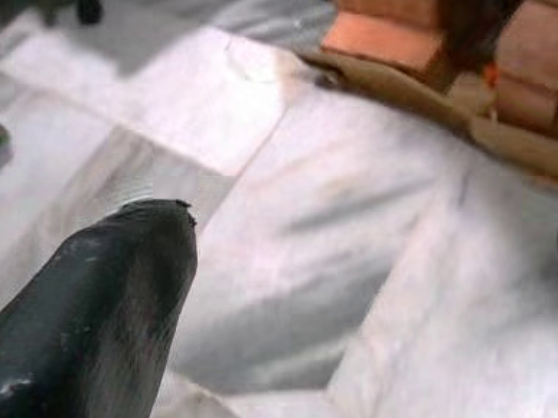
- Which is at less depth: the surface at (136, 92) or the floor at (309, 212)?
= floor at (309, 212)
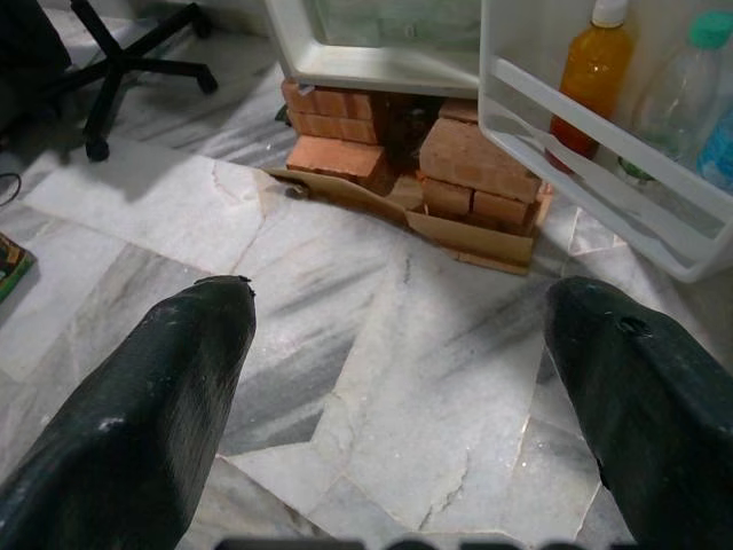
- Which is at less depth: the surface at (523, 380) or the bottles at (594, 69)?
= bottles at (594, 69)
